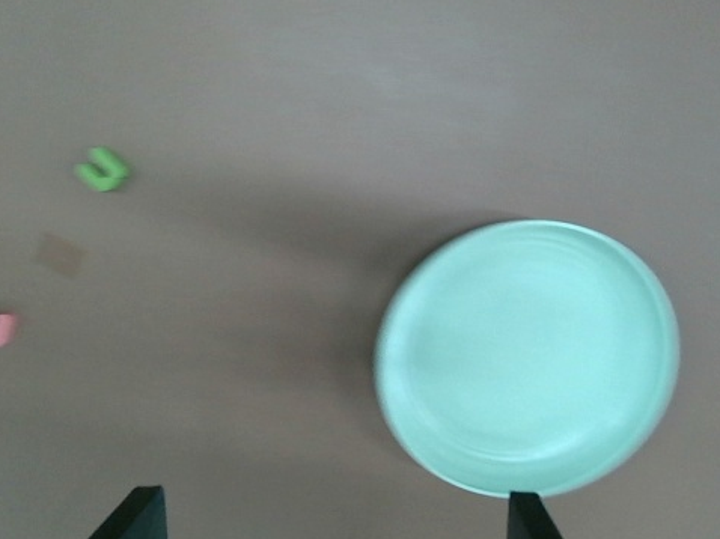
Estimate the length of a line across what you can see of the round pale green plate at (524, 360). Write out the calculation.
Real size ≈ 20.1 cm
Opposite edges: (375, 357), (678, 357)
Size in pixels = 678 - 375 = 303 px
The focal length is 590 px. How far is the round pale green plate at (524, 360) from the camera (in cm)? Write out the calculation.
Depth = focal length · real size / size in pixels = 590 · 20.1 / 303 = 39.1 cm
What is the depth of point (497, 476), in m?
0.414
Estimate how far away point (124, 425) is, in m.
0.424
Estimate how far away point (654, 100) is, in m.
0.369
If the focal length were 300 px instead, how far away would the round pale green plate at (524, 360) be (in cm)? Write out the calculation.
Depth = focal length · real size / size in pixels = 300 · 20.1 / 303 = 19.9 cm
